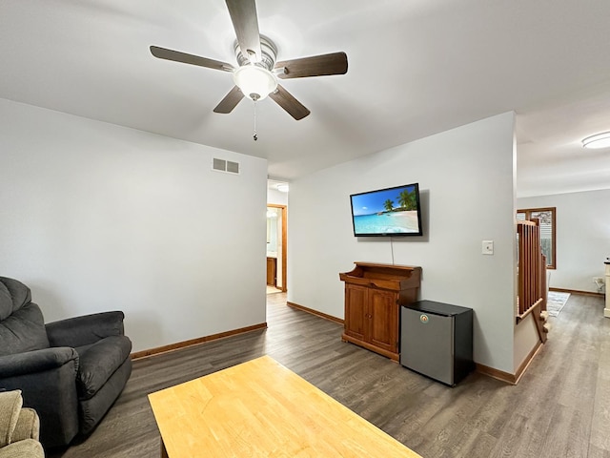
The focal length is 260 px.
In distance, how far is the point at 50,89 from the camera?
2.10 m

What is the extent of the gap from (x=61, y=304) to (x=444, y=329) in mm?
3566

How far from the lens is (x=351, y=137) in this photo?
3.05 meters

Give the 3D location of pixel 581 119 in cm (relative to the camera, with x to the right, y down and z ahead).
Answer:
(265, -104, 250)

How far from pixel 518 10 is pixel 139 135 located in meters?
3.33

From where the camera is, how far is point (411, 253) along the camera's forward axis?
318 cm

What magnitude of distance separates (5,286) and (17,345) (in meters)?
0.51

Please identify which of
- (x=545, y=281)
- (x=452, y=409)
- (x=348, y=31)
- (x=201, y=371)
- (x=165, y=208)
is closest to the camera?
(x=348, y=31)

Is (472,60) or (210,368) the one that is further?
(210,368)

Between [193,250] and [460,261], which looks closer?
[460,261]

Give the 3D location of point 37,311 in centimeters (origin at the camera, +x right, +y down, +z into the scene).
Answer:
(-207, 64, 203)

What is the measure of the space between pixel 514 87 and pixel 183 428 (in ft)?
9.93

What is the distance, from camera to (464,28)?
57.2 inches

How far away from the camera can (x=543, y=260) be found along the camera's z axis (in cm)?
380

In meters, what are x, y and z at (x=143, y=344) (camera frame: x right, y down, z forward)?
(-1.78, 1.27, 2.88)

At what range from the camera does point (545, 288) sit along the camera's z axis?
3.95 metres

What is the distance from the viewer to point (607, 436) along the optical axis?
1727mm

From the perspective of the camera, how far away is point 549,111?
2350 mm

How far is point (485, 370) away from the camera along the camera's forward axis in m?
2.53

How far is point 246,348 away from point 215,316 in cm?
63

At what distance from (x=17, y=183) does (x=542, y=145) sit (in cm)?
555

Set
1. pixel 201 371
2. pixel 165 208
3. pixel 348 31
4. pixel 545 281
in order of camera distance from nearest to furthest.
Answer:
pixel 348 31 → pixel 201 371 → pixel 165 208 → pixel 545 281
